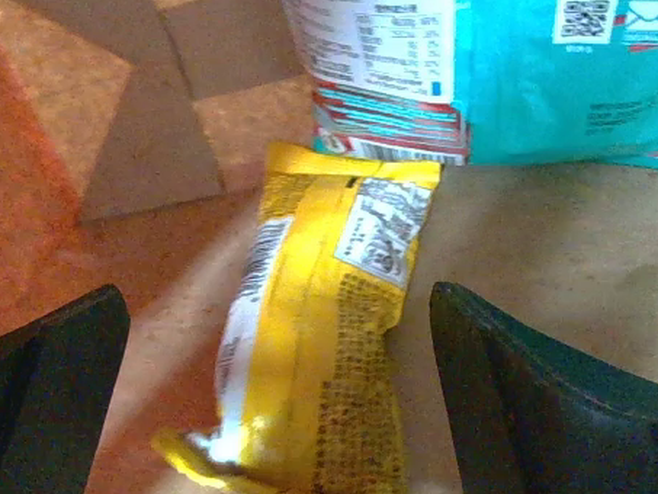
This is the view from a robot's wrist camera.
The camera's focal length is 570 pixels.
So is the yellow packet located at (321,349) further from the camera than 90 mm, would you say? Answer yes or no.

Yes.

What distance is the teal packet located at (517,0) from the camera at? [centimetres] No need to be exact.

The camera is 13 cm from the teal packet located at (517,0).

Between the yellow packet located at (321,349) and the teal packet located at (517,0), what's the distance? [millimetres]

I get 99 mm.

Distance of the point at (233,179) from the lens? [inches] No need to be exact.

It's roughly 9 in from the lens.

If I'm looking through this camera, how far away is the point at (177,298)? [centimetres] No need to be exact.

It's 20 cm away.

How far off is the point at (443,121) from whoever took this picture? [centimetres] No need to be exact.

The camera is 17 cm from the point at (443,121).

